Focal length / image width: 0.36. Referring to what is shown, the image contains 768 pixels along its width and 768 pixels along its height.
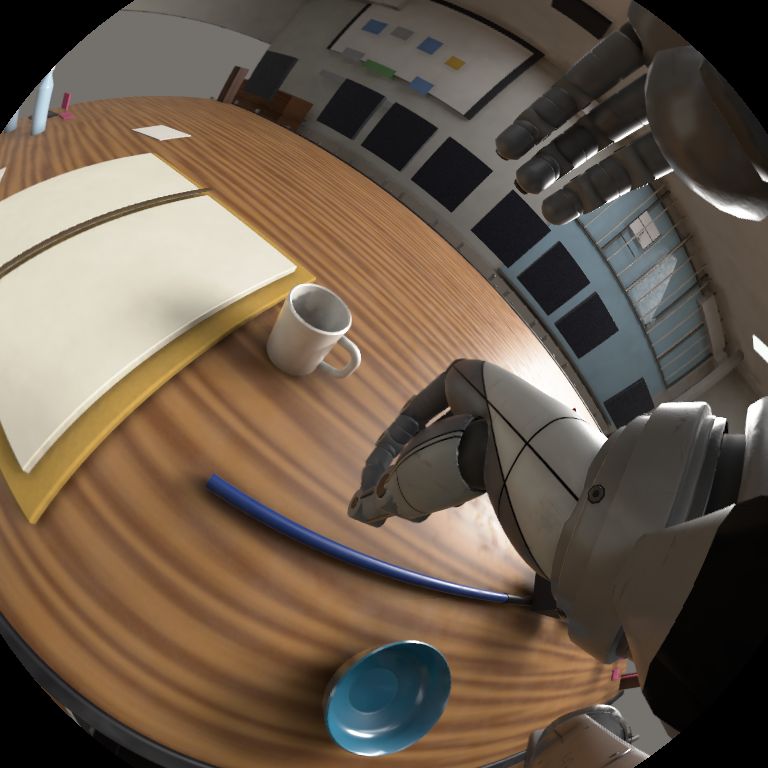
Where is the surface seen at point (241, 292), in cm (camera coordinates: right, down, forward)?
(-17.9, -11.5, 30.2)

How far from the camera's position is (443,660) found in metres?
0.176

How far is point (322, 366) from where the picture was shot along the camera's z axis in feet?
1.067

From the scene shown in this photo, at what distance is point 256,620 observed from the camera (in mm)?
156

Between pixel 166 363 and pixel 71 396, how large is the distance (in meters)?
0.107

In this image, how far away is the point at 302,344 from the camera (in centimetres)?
27.4

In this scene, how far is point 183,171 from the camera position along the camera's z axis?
0.376 meters

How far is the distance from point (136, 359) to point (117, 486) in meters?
0.117

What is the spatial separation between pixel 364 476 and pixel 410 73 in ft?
12.778

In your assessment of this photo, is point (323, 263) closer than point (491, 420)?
No

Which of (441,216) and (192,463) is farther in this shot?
(441,216)

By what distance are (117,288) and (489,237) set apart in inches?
98.56

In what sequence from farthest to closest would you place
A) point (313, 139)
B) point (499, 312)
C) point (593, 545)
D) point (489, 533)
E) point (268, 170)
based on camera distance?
point (313, 139)
point (499, 312)
point (268, 170)
point (489, 533)
point (593, 545)

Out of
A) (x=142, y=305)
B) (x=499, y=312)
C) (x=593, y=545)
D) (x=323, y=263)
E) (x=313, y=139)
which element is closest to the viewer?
(x=593, y=545)

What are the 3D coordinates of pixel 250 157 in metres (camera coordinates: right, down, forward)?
(-0.416, -0.706, 0.583)

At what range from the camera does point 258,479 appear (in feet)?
0.765

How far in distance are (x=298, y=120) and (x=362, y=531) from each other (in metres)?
4.118

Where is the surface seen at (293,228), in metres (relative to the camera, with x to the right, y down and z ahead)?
(-0.189, -0.324, 0.492)

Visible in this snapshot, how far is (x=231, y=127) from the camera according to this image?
2.198 feet

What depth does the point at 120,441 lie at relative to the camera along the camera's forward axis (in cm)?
16.2

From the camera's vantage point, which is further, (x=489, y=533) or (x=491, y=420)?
(x=489, y=533)

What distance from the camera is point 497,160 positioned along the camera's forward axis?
7.111ft

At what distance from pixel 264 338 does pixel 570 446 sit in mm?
337
